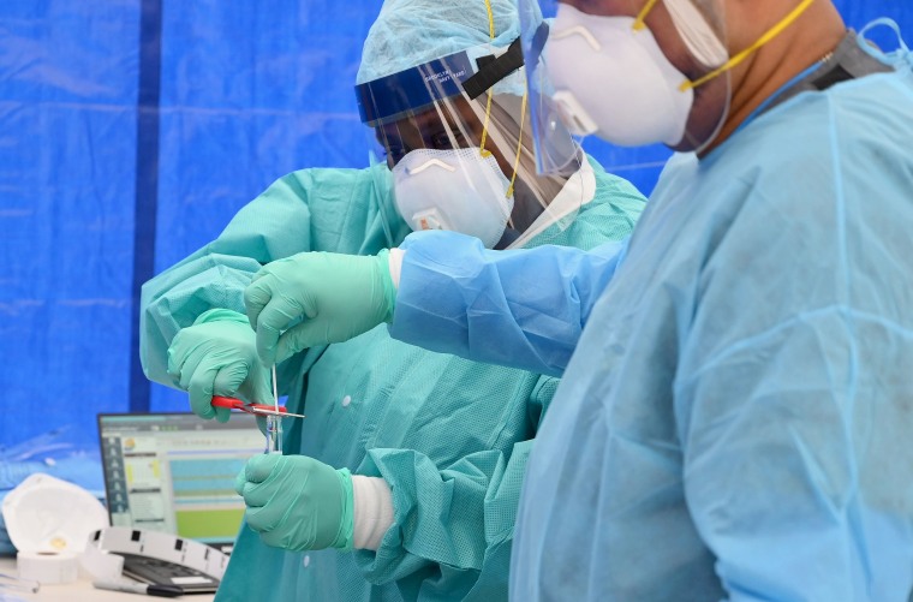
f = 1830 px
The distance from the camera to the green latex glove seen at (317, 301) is 1.80 meters.
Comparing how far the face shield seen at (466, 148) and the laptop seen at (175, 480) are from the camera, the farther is the laptop.
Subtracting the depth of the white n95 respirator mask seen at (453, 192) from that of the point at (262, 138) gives 1.00 meters.
